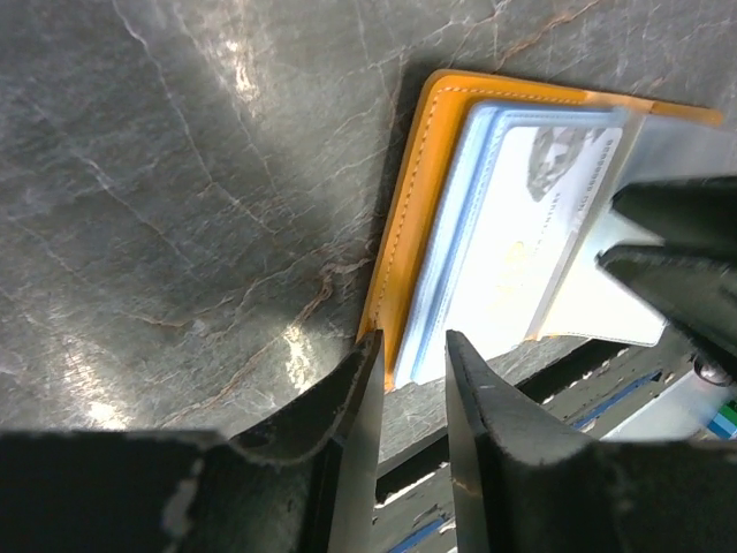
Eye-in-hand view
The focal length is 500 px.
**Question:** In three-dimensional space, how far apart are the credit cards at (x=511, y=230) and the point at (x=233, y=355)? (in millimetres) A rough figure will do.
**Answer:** 87 millimeters

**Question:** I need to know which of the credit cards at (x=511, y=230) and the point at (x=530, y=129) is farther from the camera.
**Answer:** the credit cards at (x=511, y=230)

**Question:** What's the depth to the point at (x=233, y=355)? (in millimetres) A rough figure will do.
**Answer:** 133 millimeters

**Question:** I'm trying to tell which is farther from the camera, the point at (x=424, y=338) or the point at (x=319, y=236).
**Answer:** the point at (x=424, y=338)

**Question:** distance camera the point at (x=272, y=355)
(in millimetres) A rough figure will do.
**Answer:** 140 millimeters

